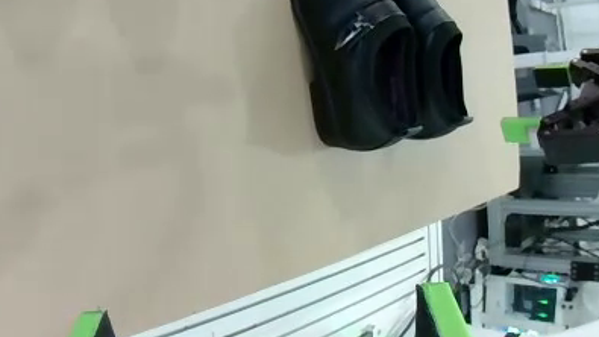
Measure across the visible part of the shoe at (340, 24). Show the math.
Real size ≈ 10.5 cm
Endpoints: (300, 33), (401, 13)
Size in pixels = √((401 - 300)² + (33 - 13)²) = 103 px
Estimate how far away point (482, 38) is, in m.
0.829
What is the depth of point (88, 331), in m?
0.128
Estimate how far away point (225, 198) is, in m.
0.498
